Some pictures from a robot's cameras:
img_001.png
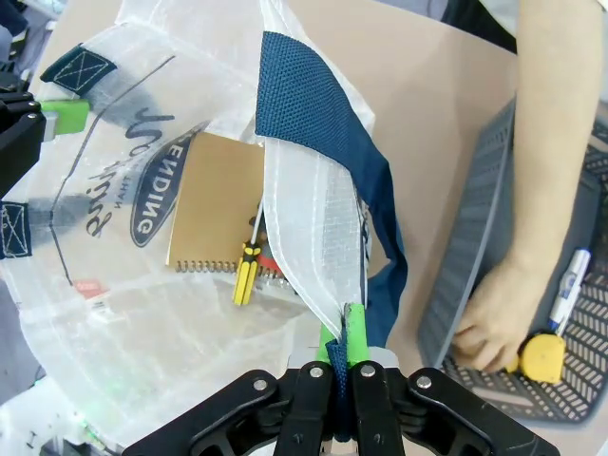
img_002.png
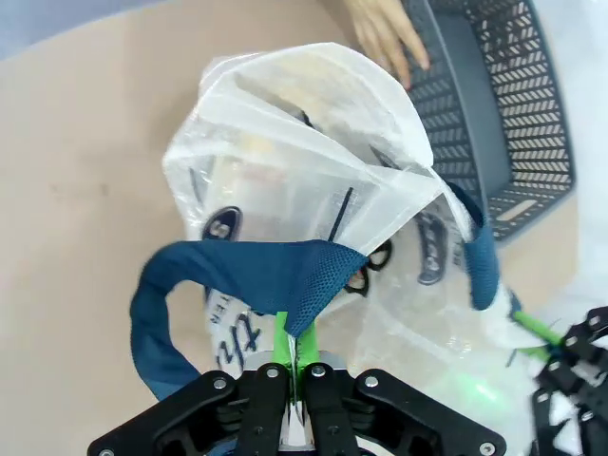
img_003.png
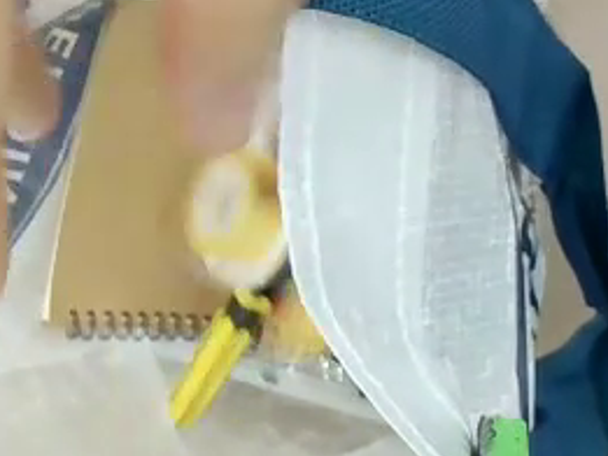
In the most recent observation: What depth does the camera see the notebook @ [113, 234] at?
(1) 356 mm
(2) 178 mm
(1) 356 mm
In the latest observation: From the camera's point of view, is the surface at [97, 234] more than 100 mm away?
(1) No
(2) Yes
(2) Yes
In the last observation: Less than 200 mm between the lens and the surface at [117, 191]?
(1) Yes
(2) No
(2) No
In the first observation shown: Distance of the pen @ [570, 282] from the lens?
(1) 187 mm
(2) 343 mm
(2) 343 mm
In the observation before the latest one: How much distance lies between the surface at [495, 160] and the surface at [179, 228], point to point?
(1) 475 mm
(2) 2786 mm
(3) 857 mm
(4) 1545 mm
(1) 475 mm
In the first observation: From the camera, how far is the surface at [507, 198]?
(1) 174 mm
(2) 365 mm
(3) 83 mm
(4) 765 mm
(2) 365 mm
